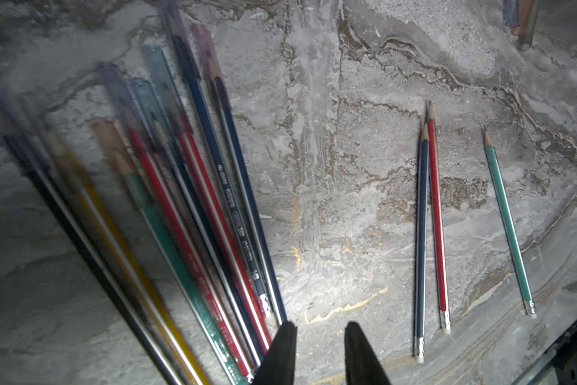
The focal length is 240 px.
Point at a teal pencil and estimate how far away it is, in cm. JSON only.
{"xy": [497, 180], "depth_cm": 22.3}
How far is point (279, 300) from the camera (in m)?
0.16
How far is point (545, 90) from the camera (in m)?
0.25
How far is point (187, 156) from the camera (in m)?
0.14
